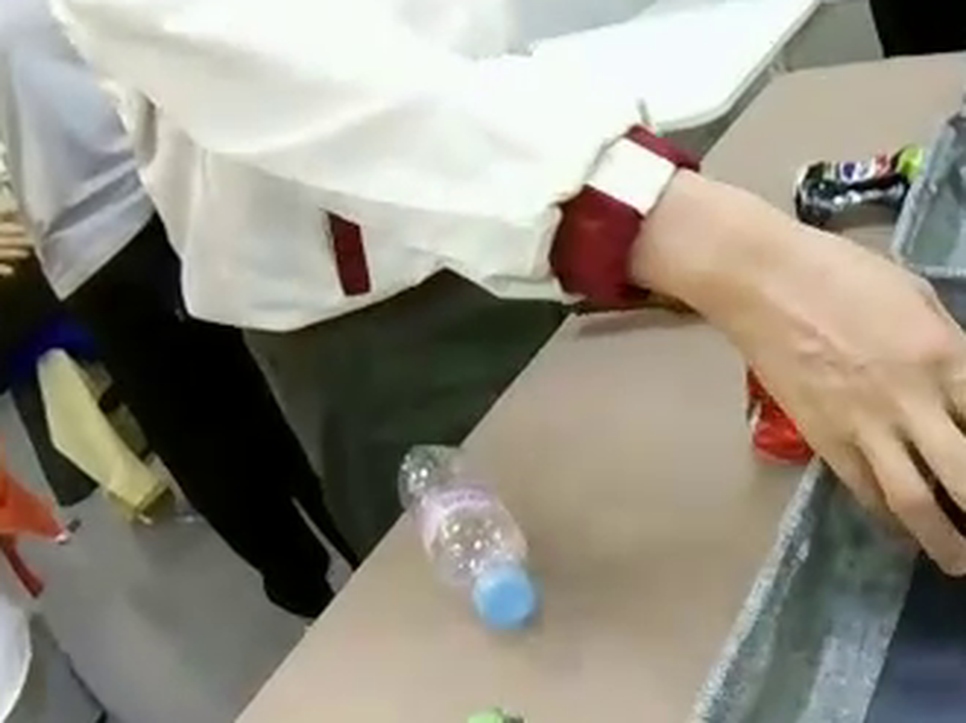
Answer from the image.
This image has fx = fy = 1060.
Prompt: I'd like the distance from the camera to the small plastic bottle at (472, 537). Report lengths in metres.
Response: about 0.590 m

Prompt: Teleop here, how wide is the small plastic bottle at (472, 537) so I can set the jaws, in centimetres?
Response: about 5.2 cm

